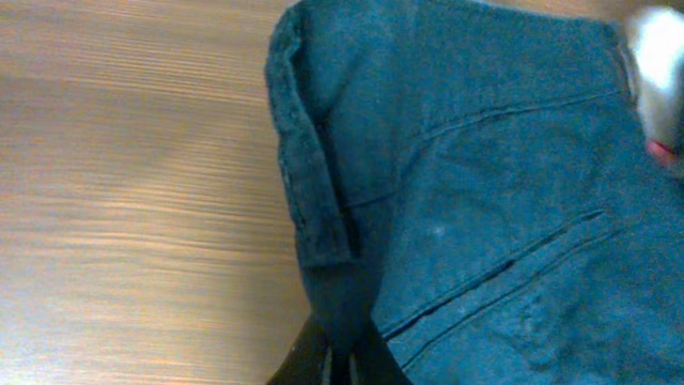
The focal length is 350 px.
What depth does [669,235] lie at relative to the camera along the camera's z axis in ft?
0.771

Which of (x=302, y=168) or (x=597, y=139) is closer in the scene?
(x=302, y=168)

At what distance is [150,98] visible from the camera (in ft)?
0.713

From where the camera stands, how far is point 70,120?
0.691 feet

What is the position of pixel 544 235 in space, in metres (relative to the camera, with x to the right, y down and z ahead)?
(0.134, 0.029, 0.224)

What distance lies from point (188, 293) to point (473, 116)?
0.215 metres

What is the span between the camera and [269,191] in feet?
0.716

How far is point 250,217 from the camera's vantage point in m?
0.215

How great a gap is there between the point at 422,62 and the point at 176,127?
0.547ft

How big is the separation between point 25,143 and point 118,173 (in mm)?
57

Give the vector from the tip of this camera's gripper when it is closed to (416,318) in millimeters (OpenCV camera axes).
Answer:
(46, 40, 108)

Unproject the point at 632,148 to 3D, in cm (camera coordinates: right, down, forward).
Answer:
(20.6, -3.0, 24.0)

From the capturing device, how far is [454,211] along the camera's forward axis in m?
0.219

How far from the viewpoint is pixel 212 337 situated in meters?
0.204

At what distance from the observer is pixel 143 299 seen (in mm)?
203

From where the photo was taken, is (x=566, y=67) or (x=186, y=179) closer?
(x=186, y=179)

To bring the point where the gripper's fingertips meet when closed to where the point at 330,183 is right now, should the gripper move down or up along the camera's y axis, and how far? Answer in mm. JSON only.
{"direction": "up", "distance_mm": 40}

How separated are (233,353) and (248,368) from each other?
0.012 metres

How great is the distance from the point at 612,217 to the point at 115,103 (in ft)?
1.099

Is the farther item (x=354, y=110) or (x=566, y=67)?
(x=566, y=67)

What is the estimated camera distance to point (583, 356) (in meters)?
0.212

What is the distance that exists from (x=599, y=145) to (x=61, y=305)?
1.173 ft

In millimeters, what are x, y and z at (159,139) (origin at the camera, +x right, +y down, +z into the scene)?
(-112, -32, 215)

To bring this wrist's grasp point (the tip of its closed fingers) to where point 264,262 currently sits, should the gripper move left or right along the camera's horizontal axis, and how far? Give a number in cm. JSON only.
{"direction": "left", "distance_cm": 4.5}

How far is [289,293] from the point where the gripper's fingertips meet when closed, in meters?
0.124
